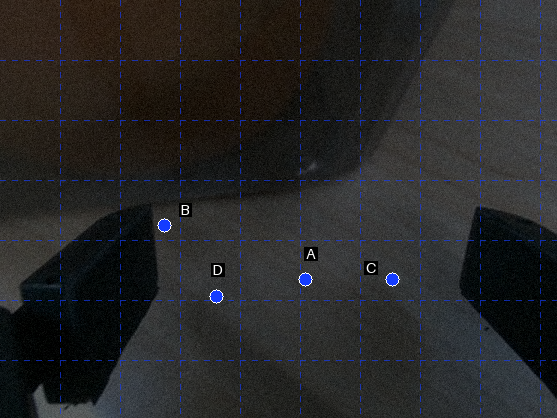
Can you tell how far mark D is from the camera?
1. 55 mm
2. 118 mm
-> 2
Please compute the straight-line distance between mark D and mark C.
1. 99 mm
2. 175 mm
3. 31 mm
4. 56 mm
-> 4
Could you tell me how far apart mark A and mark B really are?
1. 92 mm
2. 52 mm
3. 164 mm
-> 2
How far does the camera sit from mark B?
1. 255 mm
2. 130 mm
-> 2
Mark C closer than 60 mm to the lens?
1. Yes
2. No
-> 2
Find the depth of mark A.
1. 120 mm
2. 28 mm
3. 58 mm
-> 1
